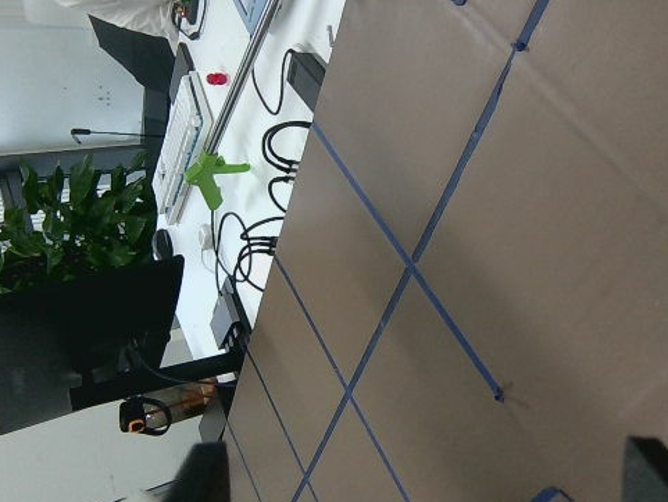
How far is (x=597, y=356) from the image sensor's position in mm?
464

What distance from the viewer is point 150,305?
1.165 m

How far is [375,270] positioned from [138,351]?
27.99 inches

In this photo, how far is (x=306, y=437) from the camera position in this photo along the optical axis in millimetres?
964

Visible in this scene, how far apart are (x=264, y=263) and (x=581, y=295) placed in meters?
0.692

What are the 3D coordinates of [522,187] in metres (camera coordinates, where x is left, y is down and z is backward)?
(-0.149, -0.050, -0.497)

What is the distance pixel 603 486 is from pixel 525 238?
196mm

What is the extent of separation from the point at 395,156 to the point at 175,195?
940 millimetres

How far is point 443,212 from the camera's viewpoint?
589 mm

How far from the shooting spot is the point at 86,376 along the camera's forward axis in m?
1.248

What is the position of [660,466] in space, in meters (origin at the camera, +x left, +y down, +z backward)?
(-0.066, 0.043, -0.127)

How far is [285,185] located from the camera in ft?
3.120

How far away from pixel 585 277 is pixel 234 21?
837mm

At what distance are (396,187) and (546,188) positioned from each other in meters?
0.197

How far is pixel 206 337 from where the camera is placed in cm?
153.9

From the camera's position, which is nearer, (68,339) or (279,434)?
(279,434)

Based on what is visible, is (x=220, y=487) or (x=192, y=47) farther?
(x=192, y=47)

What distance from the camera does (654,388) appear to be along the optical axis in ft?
1.402

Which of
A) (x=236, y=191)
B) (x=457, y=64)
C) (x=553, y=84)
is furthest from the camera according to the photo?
(x=236, y=191)

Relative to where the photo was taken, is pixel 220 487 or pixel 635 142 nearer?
pixel 220 487

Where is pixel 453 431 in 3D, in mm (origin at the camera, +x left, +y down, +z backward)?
(-118, 178, -638)

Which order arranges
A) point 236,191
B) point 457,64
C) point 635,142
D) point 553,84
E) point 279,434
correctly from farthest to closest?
point 236,191, point 279,434, point 457,64, point 553,84, point 635,142

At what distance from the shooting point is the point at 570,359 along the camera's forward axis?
1.601 feet
